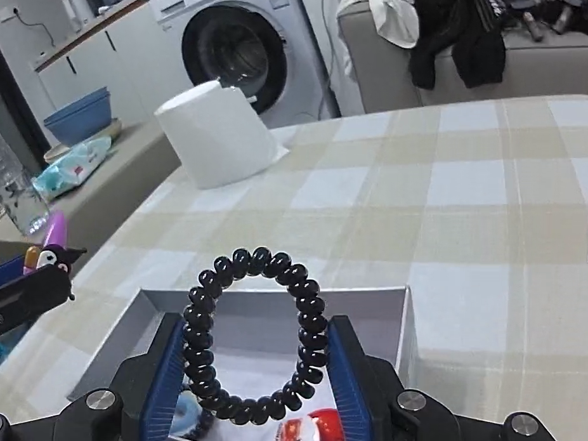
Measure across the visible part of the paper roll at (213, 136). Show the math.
Real size: about 11.7 cm
Edges: (179, 157), (255, 112)
Apparent size = sqrt((255 - 179)^2 + (157 - 112)^2) = 88 px
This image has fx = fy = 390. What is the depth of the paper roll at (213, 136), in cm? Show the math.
Distance from the camera = focal length * real size / apparent size = 390 * 11.7 / 88 = 51.9 cm
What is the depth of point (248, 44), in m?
1.381
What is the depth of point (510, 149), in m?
0.337
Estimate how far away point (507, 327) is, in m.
0.200
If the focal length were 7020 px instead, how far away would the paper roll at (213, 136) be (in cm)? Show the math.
Distance from the camera = focal length * real size / apparent size = 7020 * 11.7 / 88 = 933.3 cm
